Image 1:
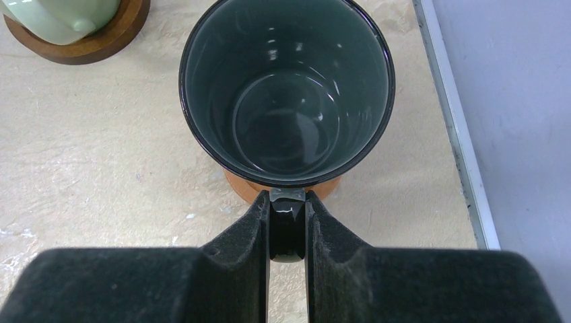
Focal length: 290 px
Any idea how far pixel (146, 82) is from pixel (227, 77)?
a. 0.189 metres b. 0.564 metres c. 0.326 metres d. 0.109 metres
d.
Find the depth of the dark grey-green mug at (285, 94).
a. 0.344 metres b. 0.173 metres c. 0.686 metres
b.
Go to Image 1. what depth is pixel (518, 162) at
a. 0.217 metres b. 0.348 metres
a.
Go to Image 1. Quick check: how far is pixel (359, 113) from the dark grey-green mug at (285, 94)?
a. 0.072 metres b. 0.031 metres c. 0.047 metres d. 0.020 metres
c.
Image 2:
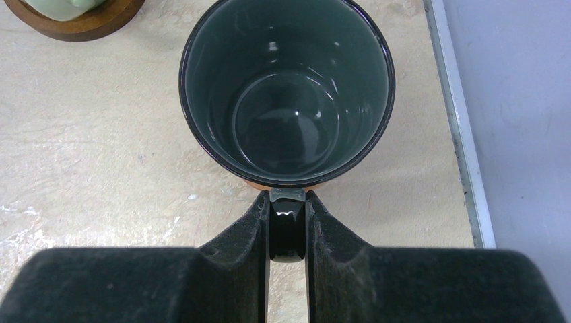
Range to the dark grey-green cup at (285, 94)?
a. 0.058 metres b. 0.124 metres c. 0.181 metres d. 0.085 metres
c.
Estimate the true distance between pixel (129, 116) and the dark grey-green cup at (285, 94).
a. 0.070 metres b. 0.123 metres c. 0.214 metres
b.
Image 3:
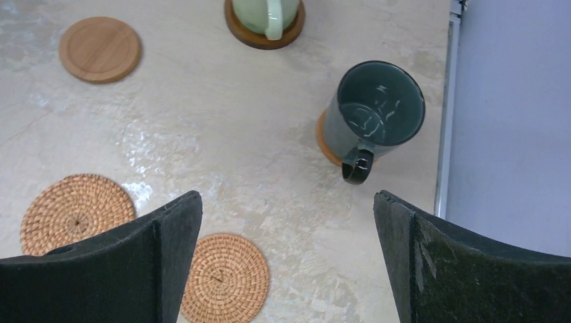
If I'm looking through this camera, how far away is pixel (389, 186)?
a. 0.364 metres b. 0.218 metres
a.
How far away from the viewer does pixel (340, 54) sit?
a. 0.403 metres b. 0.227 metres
a.
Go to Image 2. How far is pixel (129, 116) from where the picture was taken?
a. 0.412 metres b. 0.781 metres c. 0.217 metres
c.
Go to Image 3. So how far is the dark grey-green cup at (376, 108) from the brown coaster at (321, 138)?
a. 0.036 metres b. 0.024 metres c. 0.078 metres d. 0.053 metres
c.
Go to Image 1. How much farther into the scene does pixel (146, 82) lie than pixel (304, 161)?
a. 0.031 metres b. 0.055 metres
b.
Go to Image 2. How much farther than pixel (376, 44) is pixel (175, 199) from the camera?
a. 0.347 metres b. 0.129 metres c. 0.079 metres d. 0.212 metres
c.
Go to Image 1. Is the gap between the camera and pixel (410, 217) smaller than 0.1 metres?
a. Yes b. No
b.
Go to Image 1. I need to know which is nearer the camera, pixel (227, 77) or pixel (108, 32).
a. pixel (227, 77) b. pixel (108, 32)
a.
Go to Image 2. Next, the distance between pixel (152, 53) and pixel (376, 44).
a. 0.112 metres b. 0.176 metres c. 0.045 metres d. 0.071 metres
b.
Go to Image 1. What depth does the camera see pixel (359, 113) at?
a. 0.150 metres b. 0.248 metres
a.
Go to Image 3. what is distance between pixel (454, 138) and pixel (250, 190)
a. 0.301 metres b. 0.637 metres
a.
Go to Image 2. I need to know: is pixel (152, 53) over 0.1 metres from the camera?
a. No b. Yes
b.
